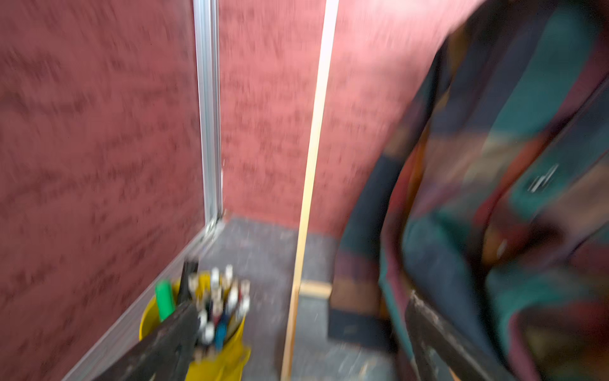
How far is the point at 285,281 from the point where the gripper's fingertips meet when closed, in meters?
0.328

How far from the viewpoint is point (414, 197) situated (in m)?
0.300

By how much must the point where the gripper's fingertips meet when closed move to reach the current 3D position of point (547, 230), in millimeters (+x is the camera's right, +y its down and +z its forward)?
(204, -18, 82)

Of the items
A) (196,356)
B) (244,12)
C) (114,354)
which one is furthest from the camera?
(244,12)

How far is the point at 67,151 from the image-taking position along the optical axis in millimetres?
236

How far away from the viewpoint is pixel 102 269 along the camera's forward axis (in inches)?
11.95

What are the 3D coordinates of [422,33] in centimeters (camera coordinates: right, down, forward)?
(21.1, -25.3, 37.2)

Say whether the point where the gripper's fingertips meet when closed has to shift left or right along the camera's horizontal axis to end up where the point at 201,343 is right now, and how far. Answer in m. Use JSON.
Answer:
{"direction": "left", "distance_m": 0.078}

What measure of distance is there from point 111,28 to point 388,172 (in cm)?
43.8

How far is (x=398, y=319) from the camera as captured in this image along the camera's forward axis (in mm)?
277

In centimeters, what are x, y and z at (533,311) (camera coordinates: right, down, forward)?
(22.7, 11.2, 20.9)

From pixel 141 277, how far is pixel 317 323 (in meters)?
0.316

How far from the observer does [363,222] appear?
15.99 inches

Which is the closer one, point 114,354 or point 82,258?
point 82,258

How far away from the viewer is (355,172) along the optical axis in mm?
492

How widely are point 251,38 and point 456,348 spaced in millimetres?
497

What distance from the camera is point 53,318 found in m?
0.252

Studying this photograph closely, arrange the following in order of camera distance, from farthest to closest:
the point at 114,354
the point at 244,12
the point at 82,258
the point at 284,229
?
the point at 284,229, the point at 244,12, the point at 114,354, the point at 82,258

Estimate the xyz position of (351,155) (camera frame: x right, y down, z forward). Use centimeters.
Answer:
(11.1, -6.9, 47.7)

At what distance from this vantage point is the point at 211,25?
403mm

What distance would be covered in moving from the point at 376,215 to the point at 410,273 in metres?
0.127

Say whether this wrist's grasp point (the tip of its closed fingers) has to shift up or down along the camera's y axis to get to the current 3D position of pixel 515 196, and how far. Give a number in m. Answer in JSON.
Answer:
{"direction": "up", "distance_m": 0.044}

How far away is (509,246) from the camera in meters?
0.212

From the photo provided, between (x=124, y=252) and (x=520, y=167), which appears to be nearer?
(x=520, y=167)

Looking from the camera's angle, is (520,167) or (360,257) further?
(360,257)

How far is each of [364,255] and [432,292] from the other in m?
0.152

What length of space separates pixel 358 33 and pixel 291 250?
16.61 inches
